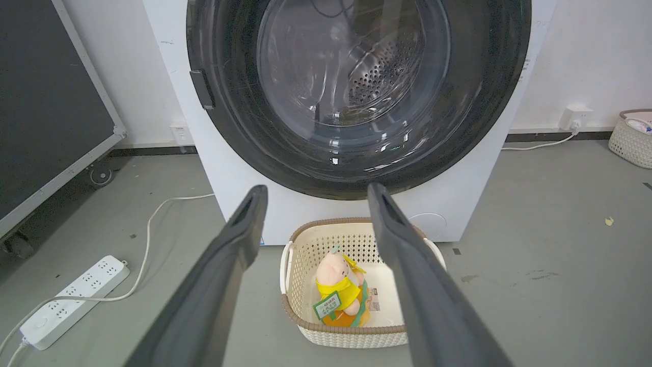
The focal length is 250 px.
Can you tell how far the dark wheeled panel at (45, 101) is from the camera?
In camera coordinates, the dark wheeled panel at (45, 101) has a depth of 73.7 cm.
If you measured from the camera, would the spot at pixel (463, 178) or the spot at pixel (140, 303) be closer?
Looking at the spot at pixel (463, 178) and the spot at pixel (140, 303), the camera sits closer to the spot at pixel (463, 178).
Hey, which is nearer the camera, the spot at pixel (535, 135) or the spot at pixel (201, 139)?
Depth-wise, of the spot at pixel (535, 135) and the spot at pixel (201, 139), the nearer is the spot at pixel (201, 139).
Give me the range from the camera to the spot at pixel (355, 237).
The spot at pixel (355, 237) is at a depth of 59.8 cm.
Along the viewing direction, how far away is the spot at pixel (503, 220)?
The range from the camera to the spot at pixel (503, 220) is 73.7 cm.
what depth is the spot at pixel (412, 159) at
From where the picture was taken, the spot at pixel (412, 159) is about 44.7 cm away.
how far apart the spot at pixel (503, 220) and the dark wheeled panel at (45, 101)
A string stretched from the spot at pixel (503, 220) to the dark wheeled panel at (45, 101) would measure 147.0 cm.
